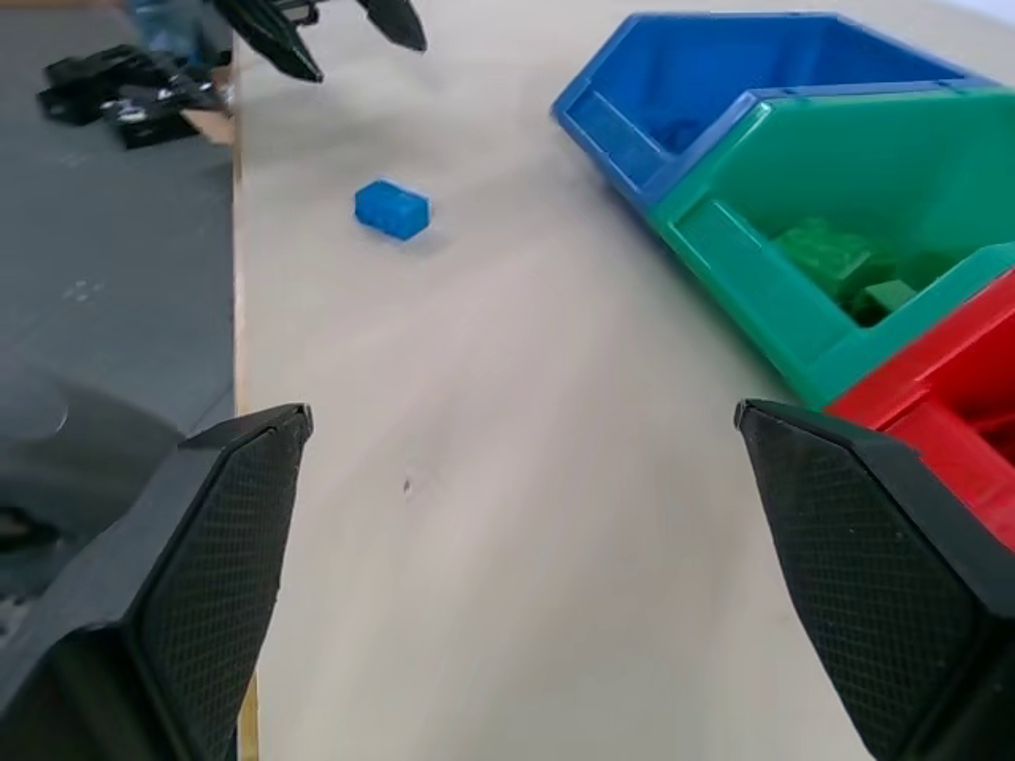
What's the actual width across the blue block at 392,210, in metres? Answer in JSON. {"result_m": 0.024}
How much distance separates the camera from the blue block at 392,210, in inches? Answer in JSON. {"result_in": 11.5}
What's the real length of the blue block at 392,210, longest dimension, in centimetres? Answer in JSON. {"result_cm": 3.6}
